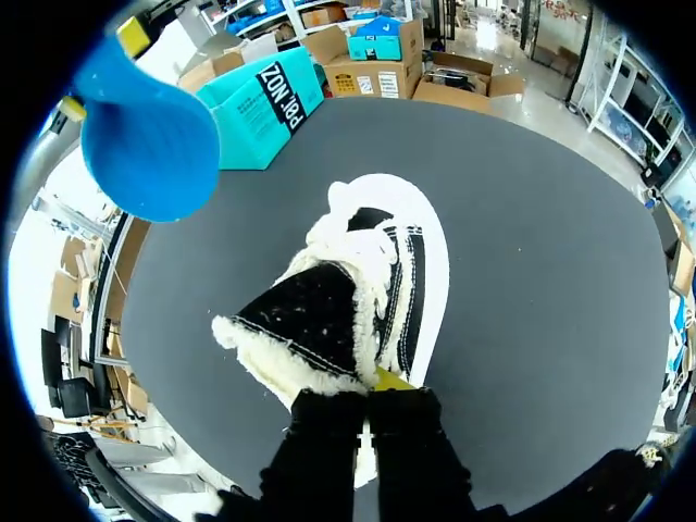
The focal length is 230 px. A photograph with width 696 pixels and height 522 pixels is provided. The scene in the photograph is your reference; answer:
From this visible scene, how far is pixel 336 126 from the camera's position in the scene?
1.077ft

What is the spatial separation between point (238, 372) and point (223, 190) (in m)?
0.307

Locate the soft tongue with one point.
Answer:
(310,326)

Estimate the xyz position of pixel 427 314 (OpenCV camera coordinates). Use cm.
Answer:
(6.1, 3.5, 20.9)

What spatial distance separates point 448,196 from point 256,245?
251mm

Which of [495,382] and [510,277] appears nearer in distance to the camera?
[495,382]

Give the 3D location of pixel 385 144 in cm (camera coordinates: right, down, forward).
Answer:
(3.3, -19.6, 29.3)

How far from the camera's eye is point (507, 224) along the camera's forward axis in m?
0.224

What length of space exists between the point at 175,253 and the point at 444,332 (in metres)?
0.449

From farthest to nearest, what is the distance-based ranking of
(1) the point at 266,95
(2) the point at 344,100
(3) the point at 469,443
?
(2) the point at 344,100 → (1) the point at 266,95 → (3) the point at 469,443

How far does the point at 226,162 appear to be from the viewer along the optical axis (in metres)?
0.321

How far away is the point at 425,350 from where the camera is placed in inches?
7.90

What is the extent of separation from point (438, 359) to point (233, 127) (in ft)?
1.249

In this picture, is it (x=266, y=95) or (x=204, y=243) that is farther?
(x=204, y=243)

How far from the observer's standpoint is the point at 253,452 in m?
0.192

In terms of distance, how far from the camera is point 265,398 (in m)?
0.212

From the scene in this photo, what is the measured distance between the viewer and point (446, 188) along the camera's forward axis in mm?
252

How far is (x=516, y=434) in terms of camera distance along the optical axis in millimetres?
152
